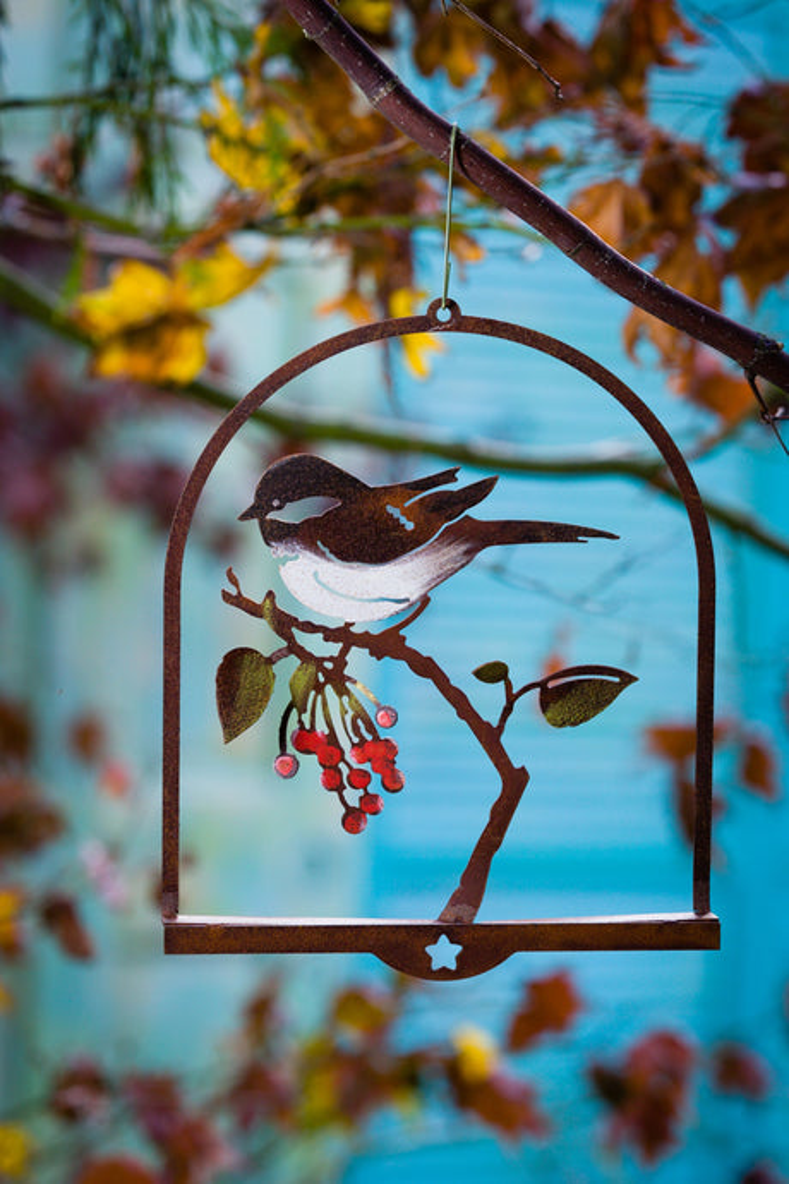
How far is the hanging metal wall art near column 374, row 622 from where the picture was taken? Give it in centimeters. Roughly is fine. 78 centimeters
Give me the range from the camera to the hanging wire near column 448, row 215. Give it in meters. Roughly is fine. 0.70 meters
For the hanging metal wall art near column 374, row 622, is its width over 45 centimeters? no
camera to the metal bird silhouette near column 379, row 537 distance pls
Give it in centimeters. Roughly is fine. 74 centimeters
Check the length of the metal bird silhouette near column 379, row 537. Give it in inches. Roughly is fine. 6 inches
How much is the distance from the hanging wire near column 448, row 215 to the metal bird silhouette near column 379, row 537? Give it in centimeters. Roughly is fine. 14 centimeters
